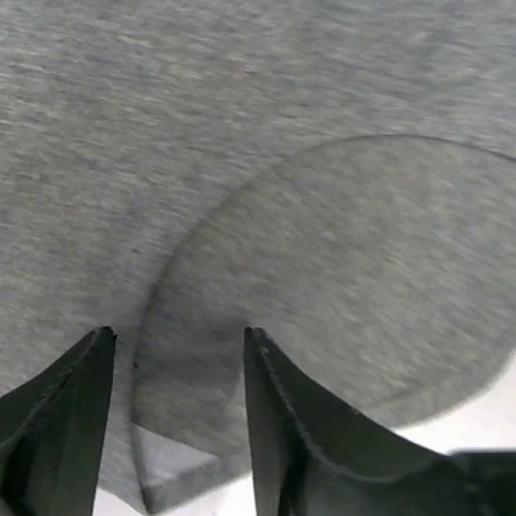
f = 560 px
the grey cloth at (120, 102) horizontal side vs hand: left
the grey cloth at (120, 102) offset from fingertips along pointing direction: 3.9 cm
